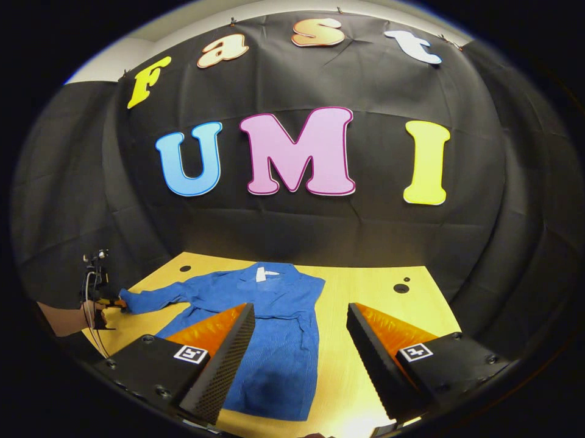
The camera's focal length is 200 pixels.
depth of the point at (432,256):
61.3 cm
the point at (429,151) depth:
46.3 cm
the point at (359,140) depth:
50.9 cm
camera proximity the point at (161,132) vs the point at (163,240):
the point at (161,132)
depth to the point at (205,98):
52.9 cm
